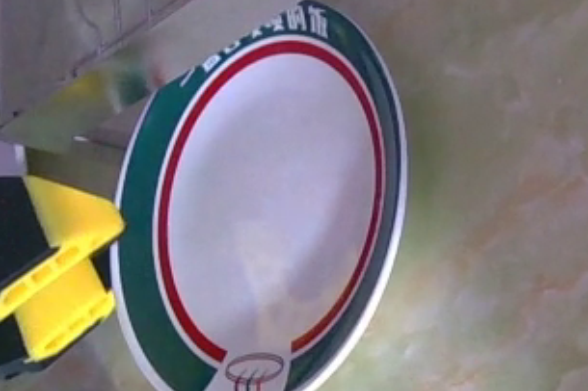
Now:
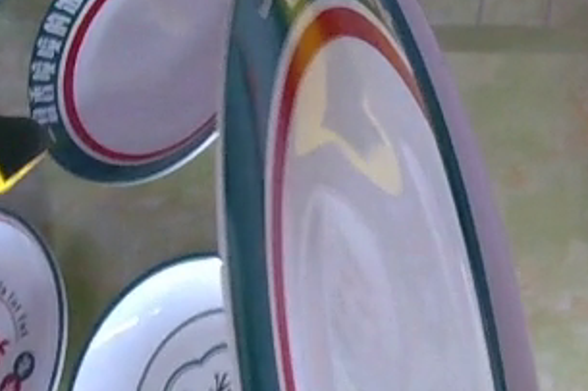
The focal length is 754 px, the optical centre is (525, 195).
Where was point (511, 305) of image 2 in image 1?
moved
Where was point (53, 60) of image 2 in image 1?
out of view
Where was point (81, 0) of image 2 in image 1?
out of view
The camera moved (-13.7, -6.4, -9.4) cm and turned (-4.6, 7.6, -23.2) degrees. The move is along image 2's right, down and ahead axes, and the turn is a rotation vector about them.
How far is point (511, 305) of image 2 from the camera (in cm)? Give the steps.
Match in image 1: it moved, so can't triangulate
Depth ≈ 7.5 cm
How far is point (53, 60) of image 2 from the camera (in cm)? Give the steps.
Match in image 1: out of view, so can't triangulate
Depth ≈ 51.9 cm
